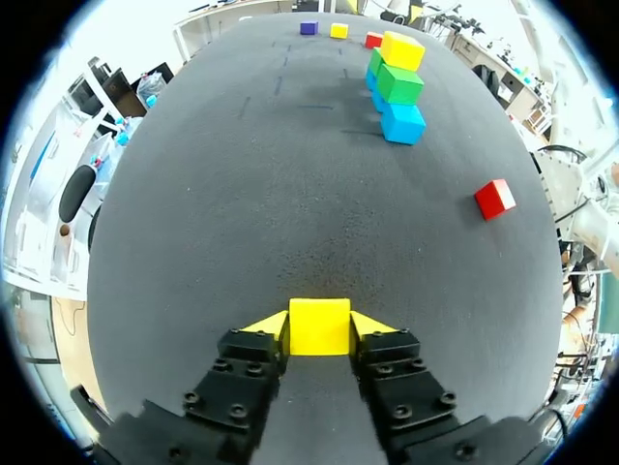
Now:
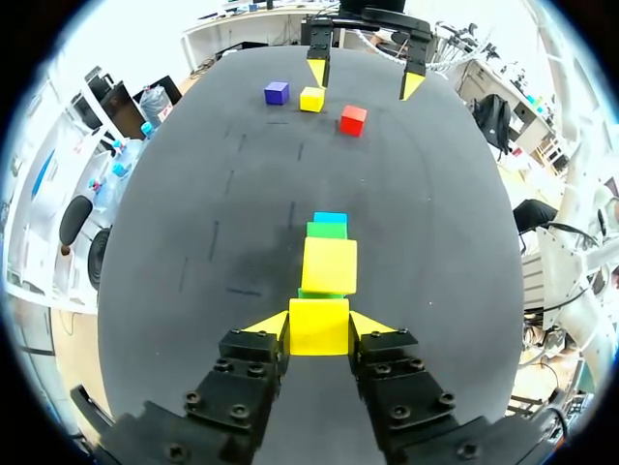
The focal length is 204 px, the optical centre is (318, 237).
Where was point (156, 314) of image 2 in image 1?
[199, 147]
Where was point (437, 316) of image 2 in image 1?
[480, 148]
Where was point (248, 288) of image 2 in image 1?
[319, 105]
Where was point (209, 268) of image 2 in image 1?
[276, 98]
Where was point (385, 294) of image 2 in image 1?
[435, 121]
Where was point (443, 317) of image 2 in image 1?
[484, 151]
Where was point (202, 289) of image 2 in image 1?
[268, 110]
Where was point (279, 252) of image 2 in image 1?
[342, 88]
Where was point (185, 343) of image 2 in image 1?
[238, 160]
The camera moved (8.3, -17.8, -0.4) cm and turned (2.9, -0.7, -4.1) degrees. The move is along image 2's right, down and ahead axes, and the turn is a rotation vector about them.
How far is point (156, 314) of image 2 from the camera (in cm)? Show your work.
In image 1: (199, 147)
Lens distortion: too large to triangulate
Depth by eye ~ 17.0 cm
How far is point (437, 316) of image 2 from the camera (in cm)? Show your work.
In image 1: (480, 148)
Lens distortion: too large to triangulate
Depth by eye ~ 18.8 cm
